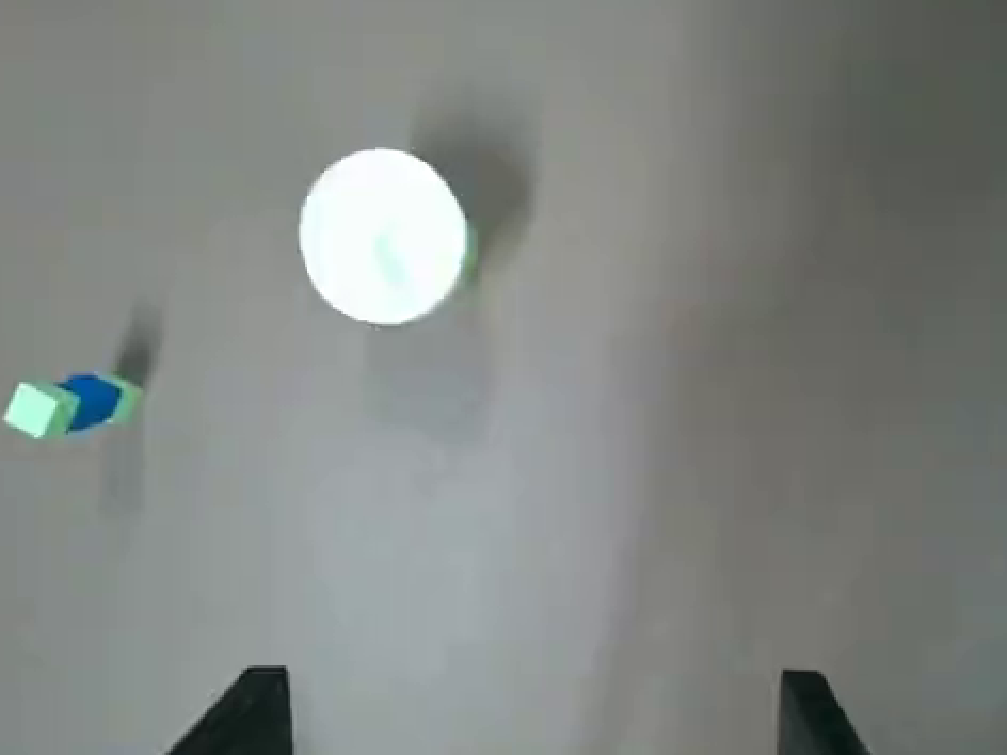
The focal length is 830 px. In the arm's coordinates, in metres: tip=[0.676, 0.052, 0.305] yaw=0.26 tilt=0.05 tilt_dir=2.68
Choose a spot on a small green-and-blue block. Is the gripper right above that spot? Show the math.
Small green-and-blue block: pixel (71, 408)
Spot straight below the gripper: (598, 451)
Gap right in the picture ≈ -0.263 m
Gap up in the picture ≈ 0.031 m
Picture right, in the arm's axes = (cos(yaw), sin(yaw)) = (cos(0.26), sin(0.26)) = (0.966, 0.257)
Picture up, in the arm's axes = (-sin(yaw), cos(yaw)) = (-0.257, 0.966)
Move = gap right × picture right + gap up × picture up = -0.263 × (0.966, 0.257) + 0.031 × (-0.257, 0.966) = (-0.262, -0.038) m
Target = tip + move = (0.676, 0.052) + (-0.262, -0.038) = (0.414, 0.014) m
Distance to move = √((-0.262)² + (-0.038)²) = 0.265 m
Lined up (within 0.02 m)? 0.265 ≥ 0.02, so no
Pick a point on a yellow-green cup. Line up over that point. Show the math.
Yellow-green cup: pixel (385, 237)
Spot straight below the gripper: (598, 451)
Gap right in the picture ≈ -0.090 m
Gap up in the picture ≈ 0.109 m
Picture right, in the arm's axes = (cos(yaw), sin(yaw)) = (cos(0.26), sin(0.26)) = (0.966, 0.257)
Picture up, in the arm's axes = (-sin(yaw), cos(yaw)) = (-0.257, 0.966)
Move = gap right × picture right + gap up × picture up = -0.090 × (0.966, 0.257) + 0.109 × (-0.257, 0.966) = (-0.115, 0.082) m
Target = tip + move = (0.676, 0.052) + (-0.115, 0.082) = (0.561, 0.134) m
Distance to move = √((-0.115)² + 0.082²) = 0.141 m
Lined up already (within 0.02 m)? 0.141 ≥ 0.02, so no
